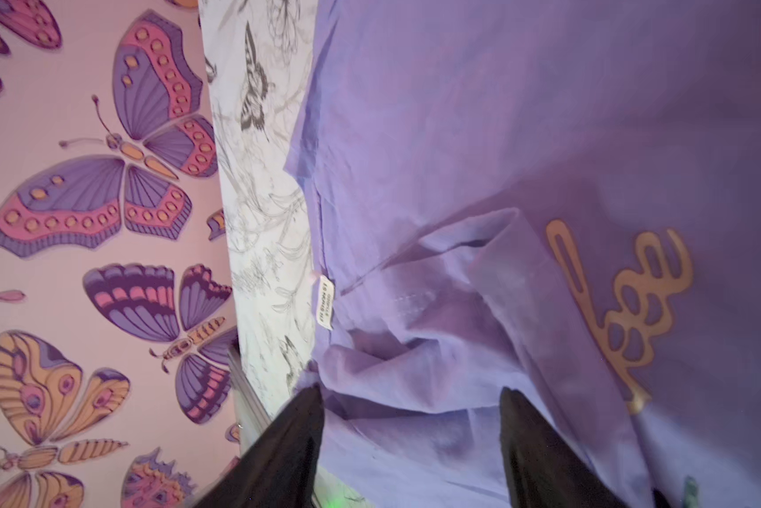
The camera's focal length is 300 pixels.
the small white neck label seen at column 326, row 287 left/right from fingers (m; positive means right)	-0.07
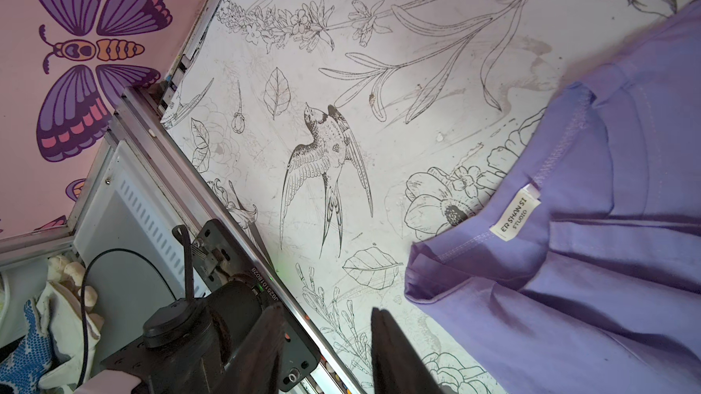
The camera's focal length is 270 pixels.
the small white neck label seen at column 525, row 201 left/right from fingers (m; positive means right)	0.16
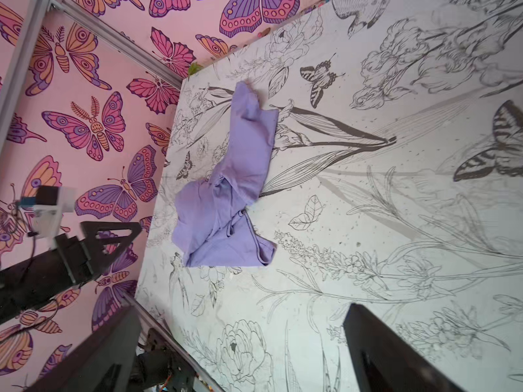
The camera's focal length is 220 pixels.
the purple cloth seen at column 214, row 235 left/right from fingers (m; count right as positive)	-0.06
